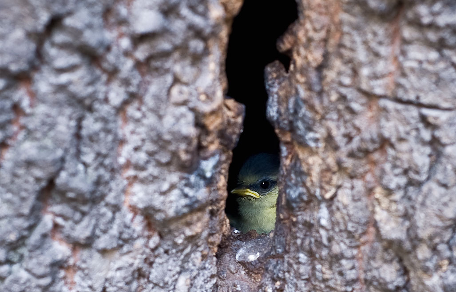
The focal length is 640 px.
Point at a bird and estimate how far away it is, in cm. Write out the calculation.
Location: (257, 193)
Edges: (252, 229), (263, 153)
Size in pixels = √((263 - 252)² + (229 - 153)²) = 77 px
True size ≈ 3.0 cm
Distance from the camera = focal length × true size / size in pixels = 640 × 3.0 / 77 = 24.9 cm
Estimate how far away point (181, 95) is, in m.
0.148
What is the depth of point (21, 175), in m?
0.143
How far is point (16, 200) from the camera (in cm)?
14.4
